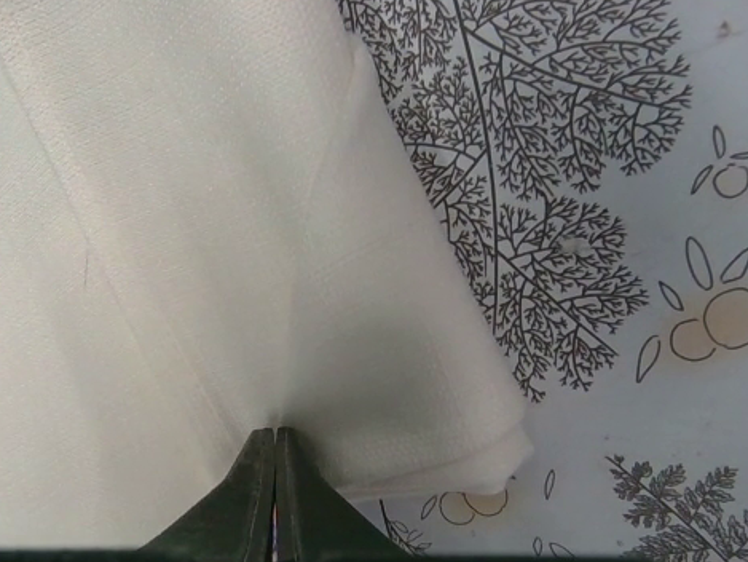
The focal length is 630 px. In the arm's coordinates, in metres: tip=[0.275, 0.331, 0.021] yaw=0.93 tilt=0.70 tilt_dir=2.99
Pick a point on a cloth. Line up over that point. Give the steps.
Cloth: pixel (125, 208)
Where the gripper would land: (280, 440)
Error right in the picture ≈ -0.036 m
Error up in the picture ≈ 0.054 m
Picture right, in the arm's axes = (cos(yaw), sin(yaw)) = (cos(0.93), sin(0.93)) = (0.598, 0.802)
Picture up, in the arm's axes = (-sin(yaw), cos(yaw)) = (-0.802, 0.598)
Move = error right * picture right + error up * picture up = -0.036 * (0.598, 0.802) + 0.054 * (-0.802, 0.598) = (-0.065, 0.003) m
Goal = tip + move = (0.275, 0.331) + (-0.065, 0.003) = (0.210, 0.334) m
Length of the move = sqrt((-0.065)^2 + 0.003^2) = 0.065 m
Lined up before the move (within 0.02 m)? 0.065 >= 0.02, so no
